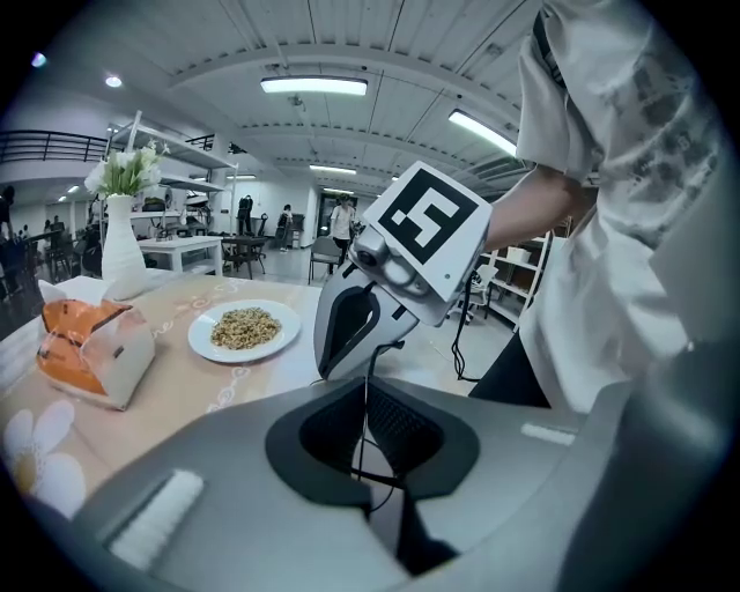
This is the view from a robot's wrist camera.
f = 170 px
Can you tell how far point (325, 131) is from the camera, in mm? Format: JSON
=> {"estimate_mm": 2559}
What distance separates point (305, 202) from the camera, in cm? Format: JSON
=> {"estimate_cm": 453.5}
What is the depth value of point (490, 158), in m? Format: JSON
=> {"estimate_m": 2.465}
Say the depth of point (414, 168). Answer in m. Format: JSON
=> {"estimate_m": 0.108}
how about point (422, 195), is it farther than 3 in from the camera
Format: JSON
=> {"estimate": true}
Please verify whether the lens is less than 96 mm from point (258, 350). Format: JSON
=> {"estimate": false}
